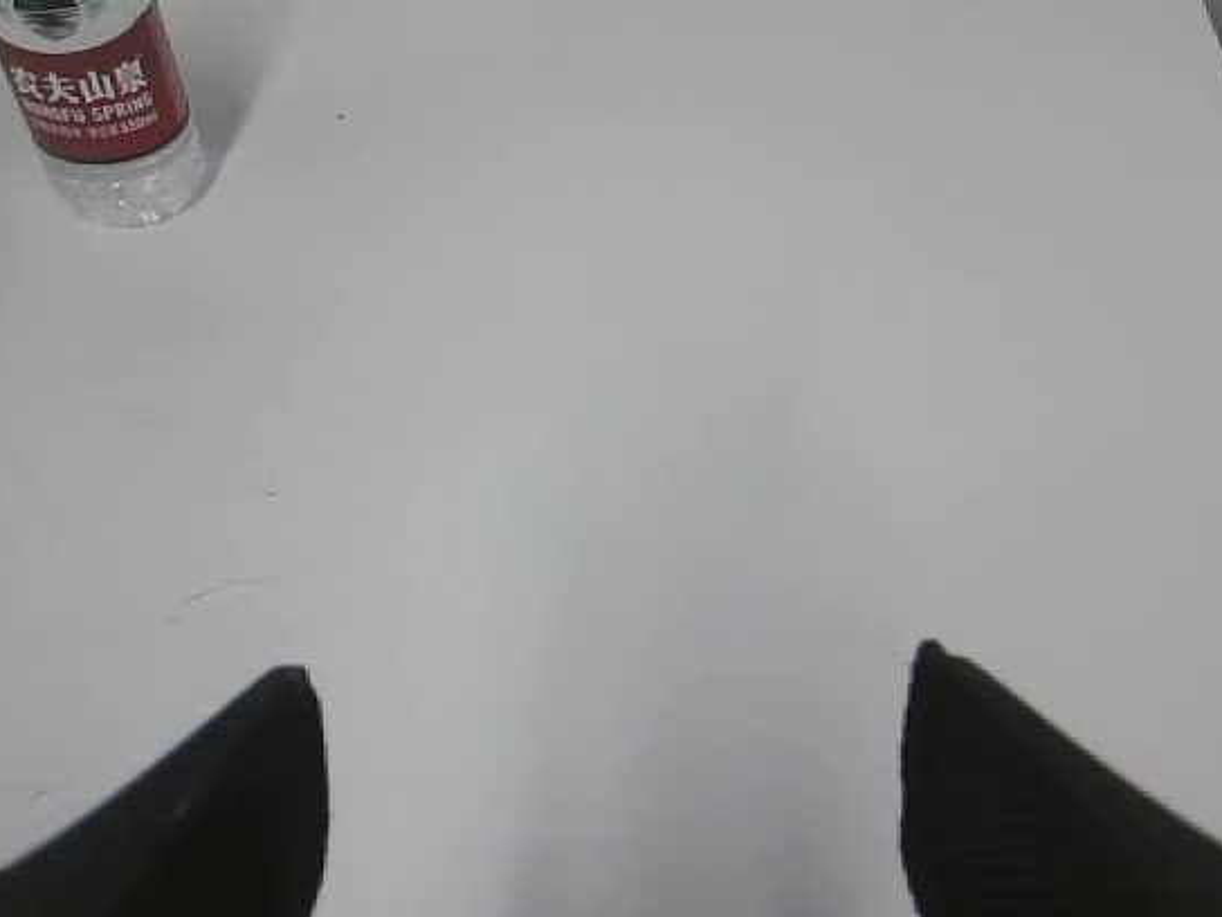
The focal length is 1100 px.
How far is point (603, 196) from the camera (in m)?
0.489
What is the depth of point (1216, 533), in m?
0.403
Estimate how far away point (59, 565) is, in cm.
36.5
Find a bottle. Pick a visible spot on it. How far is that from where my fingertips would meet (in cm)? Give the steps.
Where the fingertips would meet: at (616, 730), depth ~ 12.1 cm
Bottle: at (102, 113), depth ~ 41.0 cm
Forward = object depth - fingertip depth = 41.0 - 12.1 = 28.9 cm
Right of the fingertips ~ -19.2 cm
Down from the fingertips ~ -16.7 cm
Distance = sqrt(forward**2 + right**2 + down**2) = sqrt(28.9**2 + (-19.2)**2 + (-16.7)**2) = 38.5 cm
